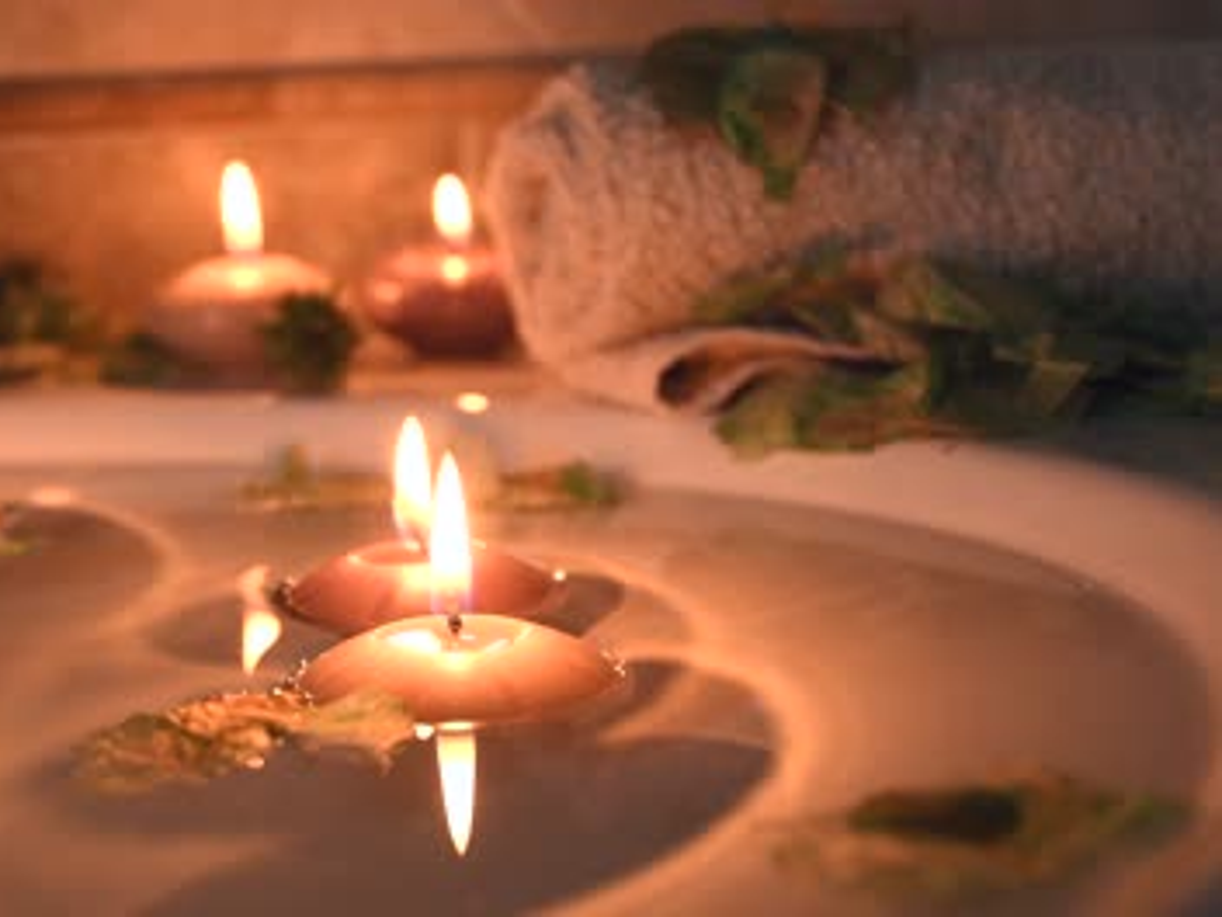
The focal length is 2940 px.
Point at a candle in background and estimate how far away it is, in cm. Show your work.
Position in the image: (230, 290)
Opposite edges: (203, 366), (255, 182)
Size in the image = sqrt((255 - 203)**2 + (366 - 182)**2) = 191 px
Real size ~ 4.4 cm
Depth = focal length * real size / size in the image = 2940 * 4.4 / 191 = 67.7 cm
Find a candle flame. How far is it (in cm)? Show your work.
Position in the image: (449, 543)
Opposite edges: (446, 453), (453, 616)
Size in the image = sqrt((453 - 446)**2 + (616 - 453)**2) = 163 px
Real size ~ 2.6 cm
Depth = focal length * real size / size in the image = 2940 * 2.6 / 163 = 46.9 cm
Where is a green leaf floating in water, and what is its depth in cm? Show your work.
Position in the image: (977, 835)
Opposite edges: (775, 856), (1185, 814)
Size in the image = sqrt((1185 - 775)**2 + (856 - 814)**2) = 412 px
Real size ~ 5.6 cm
Depth = focal length * real size / size in the image = 2940 * 5.6 / 412 = 40.0 cm
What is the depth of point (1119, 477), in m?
0.52
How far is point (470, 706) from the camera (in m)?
0.45
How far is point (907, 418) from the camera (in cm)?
54.9
